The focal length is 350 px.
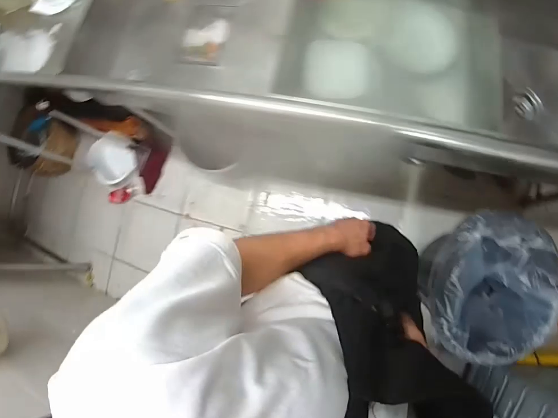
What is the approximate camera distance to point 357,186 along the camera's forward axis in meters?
1.359

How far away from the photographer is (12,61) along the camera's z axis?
2.616 ft

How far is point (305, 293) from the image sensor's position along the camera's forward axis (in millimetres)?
439

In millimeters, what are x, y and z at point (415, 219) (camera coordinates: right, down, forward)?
(555, 60, 1364)

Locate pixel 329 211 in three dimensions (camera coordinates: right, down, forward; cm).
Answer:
(20.3, 1.1, 140.8)

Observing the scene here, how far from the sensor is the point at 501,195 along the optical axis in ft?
3.950

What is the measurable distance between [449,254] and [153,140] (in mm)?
1268

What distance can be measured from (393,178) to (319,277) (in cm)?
90.9

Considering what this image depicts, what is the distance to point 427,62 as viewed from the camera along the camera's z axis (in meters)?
0.742

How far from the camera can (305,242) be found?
50.3 cm

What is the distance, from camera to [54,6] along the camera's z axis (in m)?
0.758

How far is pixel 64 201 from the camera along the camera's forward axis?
1.634m

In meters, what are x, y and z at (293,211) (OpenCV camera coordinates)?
(0.059, 0.010, 1.435)

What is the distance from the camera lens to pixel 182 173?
1507 mm

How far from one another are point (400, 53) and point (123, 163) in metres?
1.282

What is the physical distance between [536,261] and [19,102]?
7.249 ft
